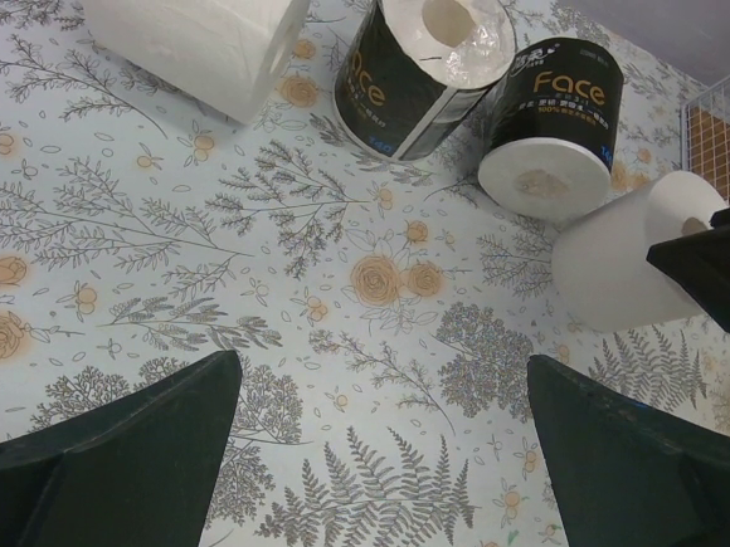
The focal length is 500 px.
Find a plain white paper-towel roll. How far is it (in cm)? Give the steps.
Position in the image: (604, 277)
Opposite edges: (618, 198), (678, 319)
Apparent size = sqrt((678 - 618)**2 + (319 - 198)**2) = 135 px
Physical size ~ 10.3 cm
Distance from the camera = focal length * physical size / apparent size = 500 * 10.3 / 135 = 38.1 cm
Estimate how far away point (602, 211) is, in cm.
39.7
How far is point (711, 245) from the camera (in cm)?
28.4
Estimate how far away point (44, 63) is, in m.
0.319
